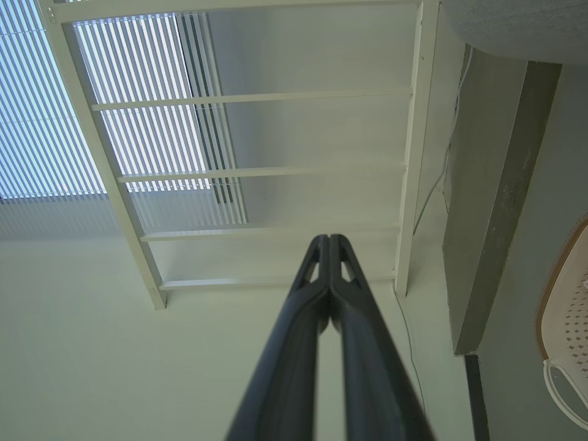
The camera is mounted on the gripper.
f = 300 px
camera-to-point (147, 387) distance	1034 mm.
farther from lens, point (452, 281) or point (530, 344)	Point (452, 281).
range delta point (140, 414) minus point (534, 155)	386 mm.
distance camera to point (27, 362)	1100 mm.
